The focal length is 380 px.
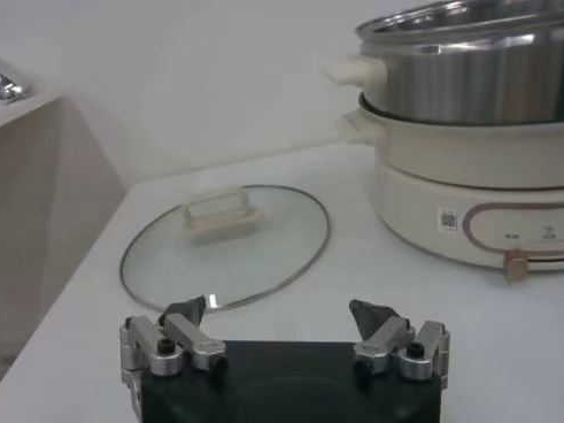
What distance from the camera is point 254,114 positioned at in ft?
2.307

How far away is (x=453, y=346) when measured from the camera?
1.005ft

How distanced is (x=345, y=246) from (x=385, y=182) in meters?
0.087

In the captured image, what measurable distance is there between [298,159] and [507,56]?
1.458 ft

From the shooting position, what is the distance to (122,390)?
0.323 metres

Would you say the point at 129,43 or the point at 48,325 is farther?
the point at 129,43

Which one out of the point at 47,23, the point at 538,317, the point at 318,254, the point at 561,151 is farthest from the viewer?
the point at 47,23

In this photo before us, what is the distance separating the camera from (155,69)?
653mm

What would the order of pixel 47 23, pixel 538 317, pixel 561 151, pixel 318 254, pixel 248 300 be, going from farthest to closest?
pixel 47 23, pixel 318 254, pixel 248 300, pixel 538 317, pixel 561 151

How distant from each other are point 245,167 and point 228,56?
19.4 cm

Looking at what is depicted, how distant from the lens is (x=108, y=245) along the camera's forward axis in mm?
548

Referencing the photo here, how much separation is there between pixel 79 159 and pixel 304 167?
1.460ft

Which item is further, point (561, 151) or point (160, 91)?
point (160, 91)

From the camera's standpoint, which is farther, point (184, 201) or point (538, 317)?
point (184, 201)

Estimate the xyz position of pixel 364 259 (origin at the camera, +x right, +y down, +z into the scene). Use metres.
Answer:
(0.090, 0.052, 0.416)

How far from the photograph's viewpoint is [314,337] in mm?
341

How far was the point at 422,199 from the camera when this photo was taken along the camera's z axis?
1.195ft

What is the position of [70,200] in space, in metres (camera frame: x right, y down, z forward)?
(-0.443, -0.023, 0.770)

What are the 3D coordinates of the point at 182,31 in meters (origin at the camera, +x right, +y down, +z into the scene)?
(-0.168, -0.301, 0.625)

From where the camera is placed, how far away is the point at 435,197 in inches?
13.81

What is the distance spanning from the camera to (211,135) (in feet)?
2.357

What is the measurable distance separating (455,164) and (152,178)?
59.5 centimetres

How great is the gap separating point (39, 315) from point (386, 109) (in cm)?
98.5
